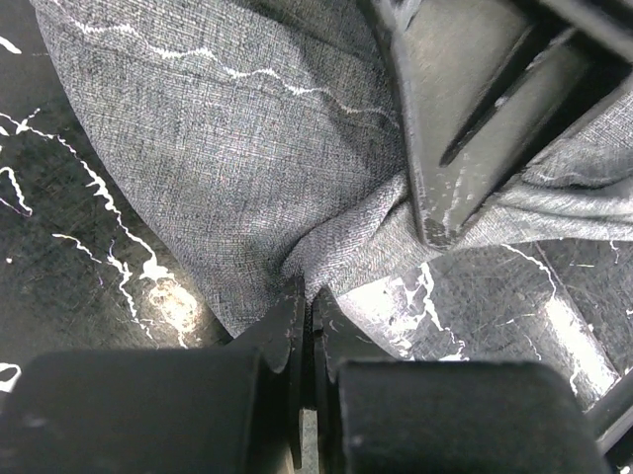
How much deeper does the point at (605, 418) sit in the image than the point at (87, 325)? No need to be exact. My estimate is 2in.
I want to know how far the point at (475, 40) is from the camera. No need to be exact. Roughly 4in.
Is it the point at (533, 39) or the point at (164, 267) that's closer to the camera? It looks like the point at (533, 39) is nearer.
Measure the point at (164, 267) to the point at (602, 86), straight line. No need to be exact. Looks like 6in.
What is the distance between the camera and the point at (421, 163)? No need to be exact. 4in from the camera.
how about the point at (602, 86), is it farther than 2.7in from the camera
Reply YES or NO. YES
